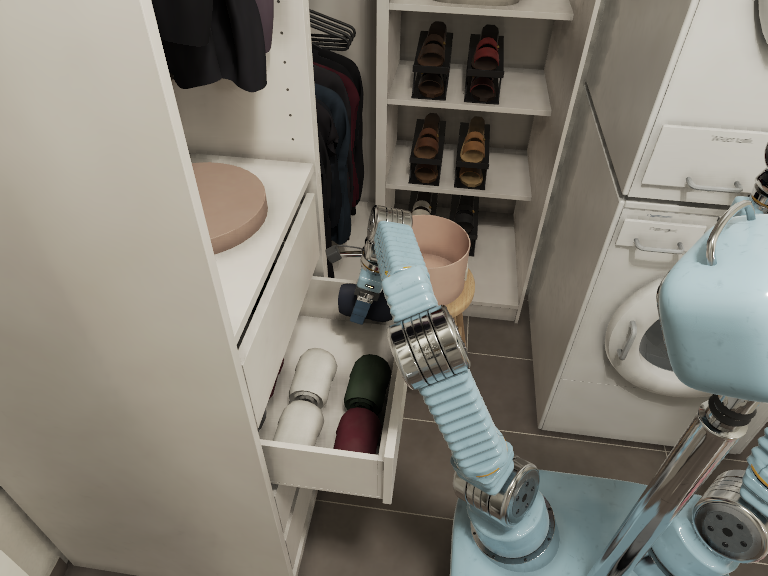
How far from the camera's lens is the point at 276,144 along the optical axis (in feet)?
3.487

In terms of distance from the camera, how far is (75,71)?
0.491 meters

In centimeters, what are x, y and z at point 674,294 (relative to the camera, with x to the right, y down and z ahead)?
(26.8, 0.6, 51.3)

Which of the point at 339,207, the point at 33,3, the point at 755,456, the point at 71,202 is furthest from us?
the point at 339,207

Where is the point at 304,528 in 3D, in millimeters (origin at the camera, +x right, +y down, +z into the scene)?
(-200, 606, 1402)

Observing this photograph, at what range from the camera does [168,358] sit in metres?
0.759

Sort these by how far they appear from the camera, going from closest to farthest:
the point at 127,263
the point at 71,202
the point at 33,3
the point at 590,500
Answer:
the point at 33,3
the point at 71,202
the point at 127,263
the point at 590,500

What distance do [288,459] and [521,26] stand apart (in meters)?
1.654

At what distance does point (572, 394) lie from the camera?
5.186 feet

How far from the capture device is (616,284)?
4.245ft

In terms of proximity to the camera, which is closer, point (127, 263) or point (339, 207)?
point (127, 263)

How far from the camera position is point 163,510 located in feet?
3.622

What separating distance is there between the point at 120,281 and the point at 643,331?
1143 millimetres

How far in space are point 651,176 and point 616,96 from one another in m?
0.264

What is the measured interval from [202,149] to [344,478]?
68.1 cm

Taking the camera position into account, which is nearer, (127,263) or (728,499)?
(127,263)

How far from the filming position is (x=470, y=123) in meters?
2.020

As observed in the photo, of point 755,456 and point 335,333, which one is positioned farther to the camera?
point 335,333

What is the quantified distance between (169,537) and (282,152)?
33.44 inches

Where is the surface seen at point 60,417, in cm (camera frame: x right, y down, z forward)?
(-52.9, 21.2, 91.0)

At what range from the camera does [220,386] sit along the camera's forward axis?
0.787 metres

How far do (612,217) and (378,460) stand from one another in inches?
28.00

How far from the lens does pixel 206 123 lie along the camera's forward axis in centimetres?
105.3
